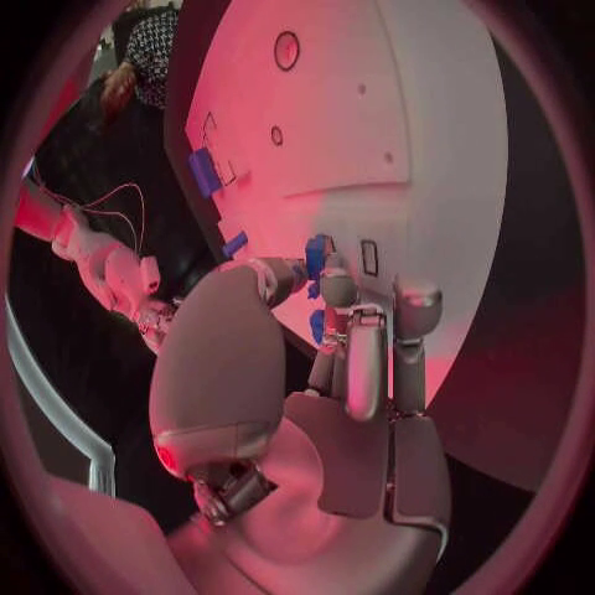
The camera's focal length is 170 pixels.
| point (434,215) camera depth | 2.8 inches. |
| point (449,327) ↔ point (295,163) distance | 6.0 inches. |
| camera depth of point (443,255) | 3.1 inches. |
